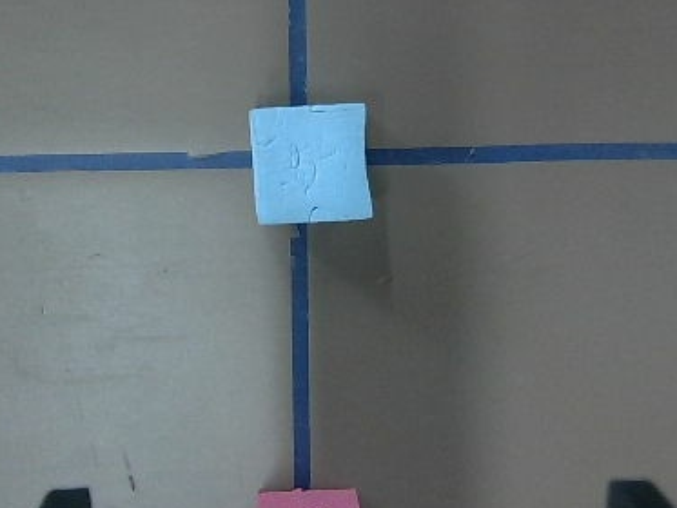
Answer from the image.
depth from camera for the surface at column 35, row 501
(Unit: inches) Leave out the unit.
19.8

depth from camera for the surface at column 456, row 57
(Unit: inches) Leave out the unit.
18.9

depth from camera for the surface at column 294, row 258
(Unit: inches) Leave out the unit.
19.4

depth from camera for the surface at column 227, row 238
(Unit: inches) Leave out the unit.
19.1

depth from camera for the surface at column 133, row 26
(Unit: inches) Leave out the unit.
18.1

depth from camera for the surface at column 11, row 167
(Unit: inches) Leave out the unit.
18.4

